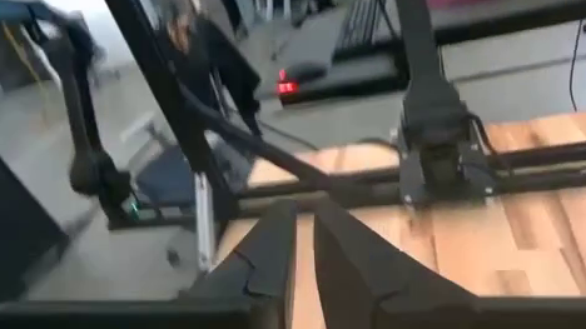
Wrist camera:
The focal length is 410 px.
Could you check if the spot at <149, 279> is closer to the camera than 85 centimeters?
Nope.
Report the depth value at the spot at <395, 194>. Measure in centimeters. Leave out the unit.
63.5
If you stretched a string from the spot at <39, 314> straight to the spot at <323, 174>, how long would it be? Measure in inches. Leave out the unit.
24.3
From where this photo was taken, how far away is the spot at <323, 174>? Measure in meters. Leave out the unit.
0.646
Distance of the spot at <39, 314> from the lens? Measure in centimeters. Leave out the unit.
3.3
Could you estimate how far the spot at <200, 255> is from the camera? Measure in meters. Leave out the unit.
0.659
